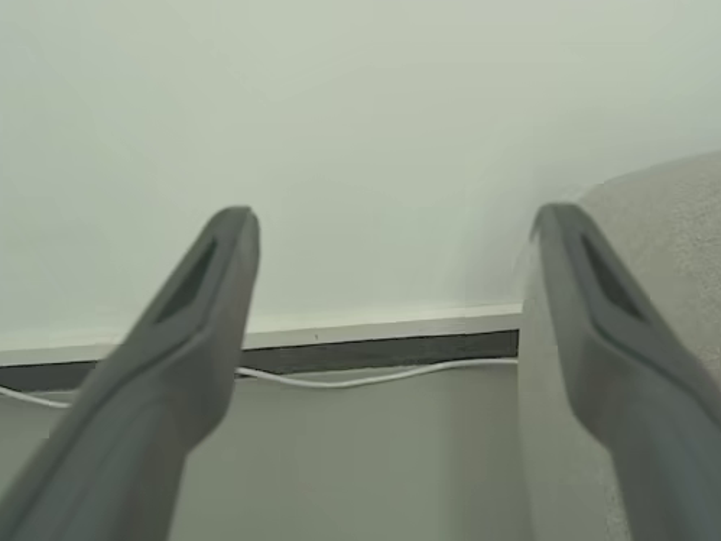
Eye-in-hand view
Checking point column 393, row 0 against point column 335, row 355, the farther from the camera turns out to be point column 335, row 355.
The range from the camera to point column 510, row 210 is 62.0 cm.
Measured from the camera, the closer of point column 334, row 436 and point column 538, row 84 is point column 538, row 84.
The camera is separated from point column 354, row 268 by 66.9 cm.
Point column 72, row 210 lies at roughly 63.8 cm from the camera.
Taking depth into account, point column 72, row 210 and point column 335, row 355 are 28.2 cm apart.
